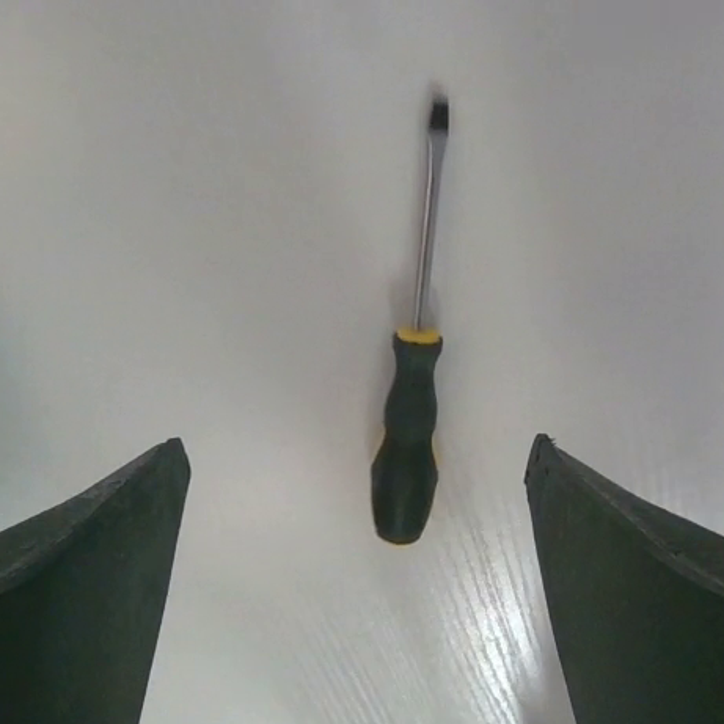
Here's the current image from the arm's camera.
<question>How far forward must the end effector still travel before its fingertips come level with the screwdriver? (Unit: m) Format: JSON</question>
<answer>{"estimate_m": 0.052}</answer>
<question>Sideways adjustment for the screwdriver? (Unit: m) Format: JSON Positive means right.</question>
<answer>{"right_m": 0.017}</answer>
